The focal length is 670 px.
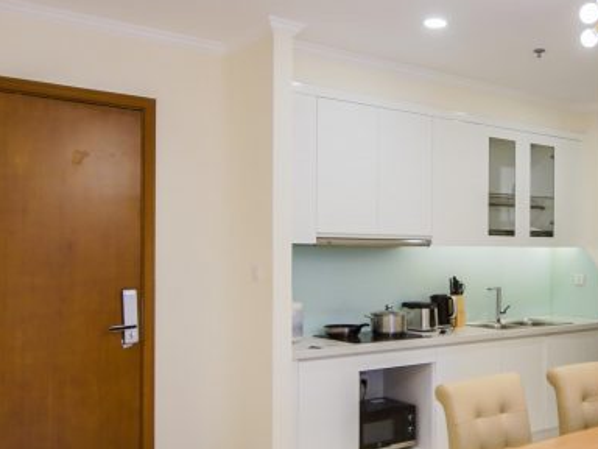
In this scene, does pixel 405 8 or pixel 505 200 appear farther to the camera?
pixel 505 200

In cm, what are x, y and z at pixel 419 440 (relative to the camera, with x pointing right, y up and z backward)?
(82, -146, -445)

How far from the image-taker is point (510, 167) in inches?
195

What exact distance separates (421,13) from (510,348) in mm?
2406

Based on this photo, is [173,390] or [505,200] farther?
[505,200]

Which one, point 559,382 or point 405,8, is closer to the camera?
point 559,382

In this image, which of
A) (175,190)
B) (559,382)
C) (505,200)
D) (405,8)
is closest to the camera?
(559,382)

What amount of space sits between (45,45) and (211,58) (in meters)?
0.89

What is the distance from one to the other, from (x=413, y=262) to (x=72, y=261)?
7.63 ft

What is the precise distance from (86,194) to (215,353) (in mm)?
1169

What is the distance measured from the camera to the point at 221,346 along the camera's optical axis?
13.9 feet

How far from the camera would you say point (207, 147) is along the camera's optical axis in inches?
167

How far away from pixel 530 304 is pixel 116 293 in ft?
11.2

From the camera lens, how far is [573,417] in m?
2.55

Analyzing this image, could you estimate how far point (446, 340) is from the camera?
169 inches

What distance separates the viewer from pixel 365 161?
429cm

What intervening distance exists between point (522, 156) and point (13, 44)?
3381 millimetres

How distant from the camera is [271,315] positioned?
12.3ft

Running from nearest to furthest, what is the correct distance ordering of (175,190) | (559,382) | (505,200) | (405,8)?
1. (559,382)
2. (405,8)
3. (175,190)
4. (505,200)

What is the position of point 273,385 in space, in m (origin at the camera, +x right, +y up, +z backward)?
(-0.13, -0.88, -3.74)

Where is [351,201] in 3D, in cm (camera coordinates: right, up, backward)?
(34, 14, -423)

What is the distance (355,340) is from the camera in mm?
4315

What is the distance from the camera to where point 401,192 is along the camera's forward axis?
443 centimetres
